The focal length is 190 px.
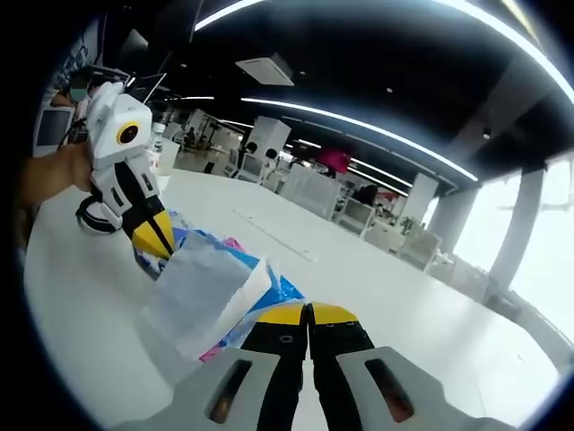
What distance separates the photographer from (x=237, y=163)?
10.348 feet

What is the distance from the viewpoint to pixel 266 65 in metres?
2.481

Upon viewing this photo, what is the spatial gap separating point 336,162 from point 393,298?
3.140 m

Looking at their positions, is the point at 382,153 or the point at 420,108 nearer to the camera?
the point at 420,108

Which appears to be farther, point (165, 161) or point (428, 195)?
point (428, 195)

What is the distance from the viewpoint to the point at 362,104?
3056 millimetres

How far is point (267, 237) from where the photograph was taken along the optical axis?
1.604ft

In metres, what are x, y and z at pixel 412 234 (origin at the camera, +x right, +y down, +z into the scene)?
(1.455, 0.221, 2.279)

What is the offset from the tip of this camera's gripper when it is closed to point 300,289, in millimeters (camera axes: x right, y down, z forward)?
(-18, 71, 195)

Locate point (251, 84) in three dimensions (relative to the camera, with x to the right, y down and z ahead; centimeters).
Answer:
(-129.2, -325.9, 367.6)

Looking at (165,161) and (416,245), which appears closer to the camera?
(165,161)

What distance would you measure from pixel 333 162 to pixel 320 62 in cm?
181.2

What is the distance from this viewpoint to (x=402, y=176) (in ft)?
16.760

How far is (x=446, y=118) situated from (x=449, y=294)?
113.26 inches

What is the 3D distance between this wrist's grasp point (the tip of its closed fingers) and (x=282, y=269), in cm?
24.6

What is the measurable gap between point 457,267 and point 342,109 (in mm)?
3716

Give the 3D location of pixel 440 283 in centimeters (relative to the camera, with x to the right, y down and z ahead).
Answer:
(74.0, 35.2, 79.4)

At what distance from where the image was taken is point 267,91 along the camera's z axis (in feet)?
12.610

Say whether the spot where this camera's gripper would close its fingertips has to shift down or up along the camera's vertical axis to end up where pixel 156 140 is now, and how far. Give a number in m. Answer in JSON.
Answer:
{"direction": "up", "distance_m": 0.237}

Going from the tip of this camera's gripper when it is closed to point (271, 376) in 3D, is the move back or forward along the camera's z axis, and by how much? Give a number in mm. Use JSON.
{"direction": "back", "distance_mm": 81}

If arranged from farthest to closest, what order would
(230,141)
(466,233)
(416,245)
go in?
(230,141) → (466,233) → (416,245)

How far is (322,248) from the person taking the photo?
0.588 m

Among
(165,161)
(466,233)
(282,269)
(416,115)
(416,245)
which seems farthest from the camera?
(466,233)

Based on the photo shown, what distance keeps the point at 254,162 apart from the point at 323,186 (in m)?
1.844

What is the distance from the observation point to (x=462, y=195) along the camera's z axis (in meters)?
4.034

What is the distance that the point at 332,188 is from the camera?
160.9cm

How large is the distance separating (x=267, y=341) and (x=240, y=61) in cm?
395.5
